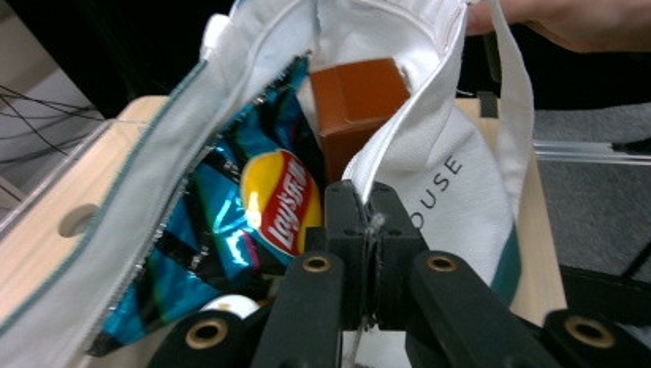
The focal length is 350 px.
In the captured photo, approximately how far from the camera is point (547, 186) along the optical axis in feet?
3.782

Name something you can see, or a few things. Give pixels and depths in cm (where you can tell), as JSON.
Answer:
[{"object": "bag", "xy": [406, 145]}, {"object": "brown box", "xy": [358, 105], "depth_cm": 17.7}, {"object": "blue crisp packet", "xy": [265, 208], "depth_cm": 17.2}]

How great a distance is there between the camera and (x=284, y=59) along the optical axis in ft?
0.693

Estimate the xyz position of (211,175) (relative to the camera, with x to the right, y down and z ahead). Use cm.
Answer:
(-5.6, -0.4, 16.9)

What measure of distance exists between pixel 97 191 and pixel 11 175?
5.264ft

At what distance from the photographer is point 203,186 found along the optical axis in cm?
16.6

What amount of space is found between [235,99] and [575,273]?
45.5 centimetres

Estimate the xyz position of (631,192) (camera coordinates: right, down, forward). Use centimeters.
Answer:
(98.0, 2.8, 108.2)

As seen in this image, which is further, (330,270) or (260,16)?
(260,16)

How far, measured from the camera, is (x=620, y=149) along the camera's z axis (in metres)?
1.159

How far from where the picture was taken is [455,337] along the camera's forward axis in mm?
53

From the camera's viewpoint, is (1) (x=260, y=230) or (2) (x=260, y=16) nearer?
(1) (x=260, y=230)

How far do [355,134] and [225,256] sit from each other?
8.5cm

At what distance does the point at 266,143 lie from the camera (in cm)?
19.0

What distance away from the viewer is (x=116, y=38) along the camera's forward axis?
3.876 ft

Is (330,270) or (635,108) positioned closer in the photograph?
(330,270)

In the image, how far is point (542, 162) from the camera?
1221mm

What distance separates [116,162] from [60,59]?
0.975 m
